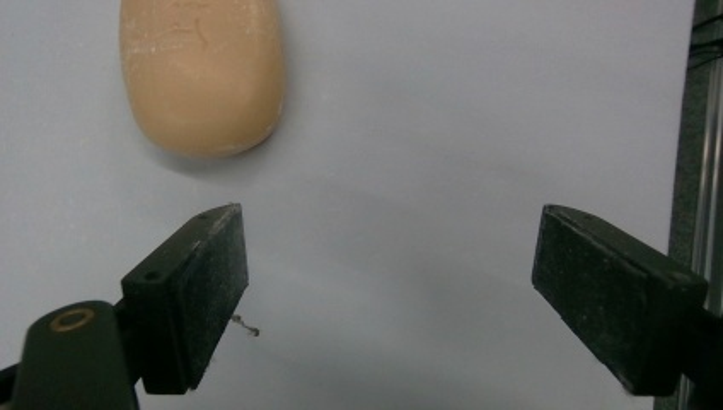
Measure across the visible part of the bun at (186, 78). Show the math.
Real size ≈ 5.3 cm
Edges: (125, 78), (285, 78)
Apparent size = 285 - 125 = 160 px
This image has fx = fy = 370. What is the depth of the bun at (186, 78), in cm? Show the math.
Depth = focal length · real size / apparent size = 370 · 5.3 / 160 = 12.3 cm
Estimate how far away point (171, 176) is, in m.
0.14
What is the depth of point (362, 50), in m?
0.15
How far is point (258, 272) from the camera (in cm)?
13.2
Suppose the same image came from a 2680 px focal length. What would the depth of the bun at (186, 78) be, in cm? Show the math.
Depth = focal length · real size / apparent size = 2680 · 5.3 / 160 = 88.8 cm
